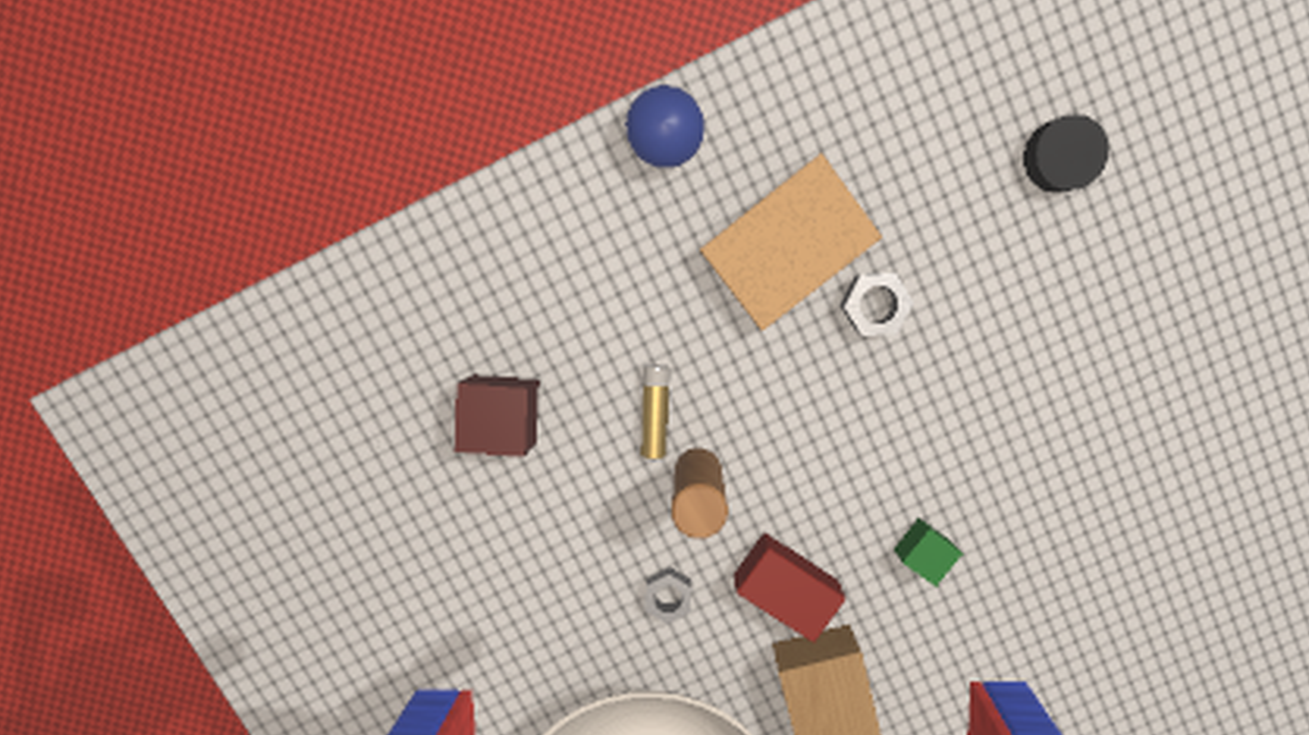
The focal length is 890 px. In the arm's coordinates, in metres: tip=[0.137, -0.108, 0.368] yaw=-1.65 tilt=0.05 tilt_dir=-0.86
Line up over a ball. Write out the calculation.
Ball: at (663, 127)
Going straight down, the gripper lands at: (700, 418)
Error right in the image ≈ -0.016 m
Error up in the image ≈ 0.150 m
Image right, in the arm's axes = (cos(yaw), sin(yaw)) = (cos(-1.65), sin(-1.65)) = (-0.079, -0.997)
Image up, in the arm's axes = (-sin(yaw), cos(yaw)) = (0.997, -0.079)
Move = error right × image right + error up × image up = -0.016 × (-0.079, -0.997) + 0.150 × (0.997, -0.079) = (0.151, 0.004) m
New position = tip + move = (0.137, -0.108) + (0.151, 0.004) = (0.288, -0.104) m
Distance to move = √(0.151² + 0.004²) = 0.151 m
Lined up already (within 0.02 m)? 0.151 ≥ 0.02, so no
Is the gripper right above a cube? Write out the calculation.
Cube: at (497, 416)
Going straight down, the gripper lands at: (700, 418)
Error right in the image ≈ -0.105 m
Error up in the image ≈ 0.010 m
Image right, in the arm's axes = (cos(yaw), sin(yaw)) = (cos(-1.65), sin(-1.65)) = (-0.079, -0.997)
Image up, in the arm's axes = (-sin(yaw), cos(yaw)) = (0.997, -0.079)
Move = error right × image right + error up × image up = -0.105 × (-0.079, -0.997) + 0.010 × (0.997, -0.079) = (0.018, 0.104) m
New position = tip + move = (0.137, -0.108) + (0.018, 0.104) = (0.155, -0.004) m
Distance to move = √(0.018² + 0.104²) = 0.106 m
Lined up (within 0.02 m)? 0.106 ≥ 0.02, so no
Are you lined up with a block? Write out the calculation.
Block: at (789, 588)
Going straight down, the gripper lands at: (700, 418)
Error right in the image ≈ 0.046 m
Error up in the image ≈ -0.090 m
Image right, in the arm's axes = (cos(yaw), sin(yaw)) = (cos(-1.65), sin(-1.65)) = (-0.079, -0.997)
Image up, in the arm's axes = (-sin(yaw), cos(yaw)) = (0.997, -0.079)
Move = error right × image right + error up × image up = 0.046 × (-0.079, -0.997) + (-0.090) × (0.997, -0.079) = (-0.093, -0.039) m
New position = tip + move = (0.137, -0.108) + (-0.093, -0.039) = (0.044, -0.147) m
Distance to move = √((-0.093)² + (-0.039)²) = 0.101 m
Lined up (within 0.02 m)? 0.101 ≥ 0.02, so no
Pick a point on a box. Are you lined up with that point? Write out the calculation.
Box: at (792, 243)
Going straight down, the gripper lands at: (700, 418)
Error right in the image ≈ 0.049 m
Error up in the image ≈ 0.094 m
Image right, in the arm's axes = (cos(yaw), sin(yaw)) = (cos(-1.65), sin(-1.65)) = (-0.079, -0.997)
Image up, in the arm's axes = (-sin(yaw), cos(yaw)) = (0.997, -0.079)
Move = error right × image right + error up × image up = 0.049 × (-0.079, -0.997) + 0.094 × (0.997, -0.079) = (0.090, -0.056) m
New position = tip + move = (0.137, -0.108) + (0.090, -0.056) = (0.227, -0.164) m
Distance to move = √(0.090² + (-0.056)²) = 0.106 m
Lined up (within 0.02 m)? 0.106 ≥ 0.02, so no
